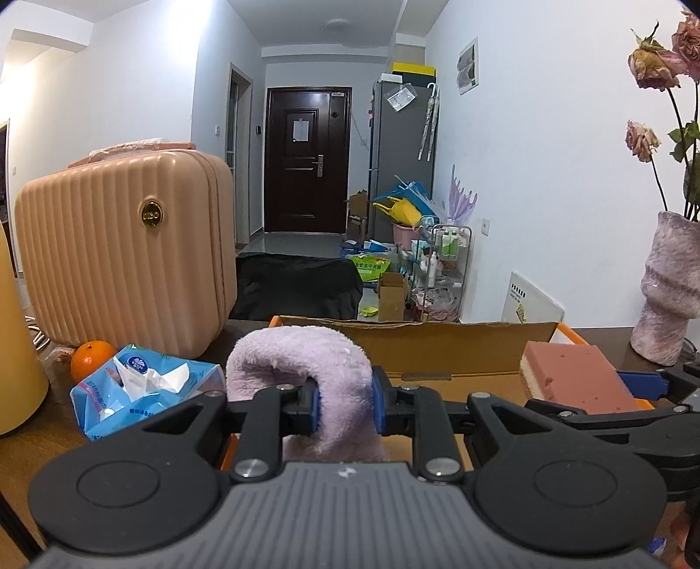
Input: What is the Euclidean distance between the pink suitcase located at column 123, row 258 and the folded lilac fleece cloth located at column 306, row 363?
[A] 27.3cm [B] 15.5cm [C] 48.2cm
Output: A
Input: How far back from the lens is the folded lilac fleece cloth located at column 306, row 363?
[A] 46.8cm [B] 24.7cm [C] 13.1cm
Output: C
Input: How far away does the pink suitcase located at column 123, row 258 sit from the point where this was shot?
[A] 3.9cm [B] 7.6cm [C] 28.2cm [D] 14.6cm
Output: C
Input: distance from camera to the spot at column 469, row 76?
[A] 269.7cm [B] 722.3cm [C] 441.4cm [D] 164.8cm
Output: D
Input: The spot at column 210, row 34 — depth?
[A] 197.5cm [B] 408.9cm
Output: A
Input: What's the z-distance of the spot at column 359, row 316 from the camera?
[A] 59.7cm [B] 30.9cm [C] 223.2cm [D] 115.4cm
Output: C
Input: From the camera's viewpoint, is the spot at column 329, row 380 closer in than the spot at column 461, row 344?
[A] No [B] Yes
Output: B
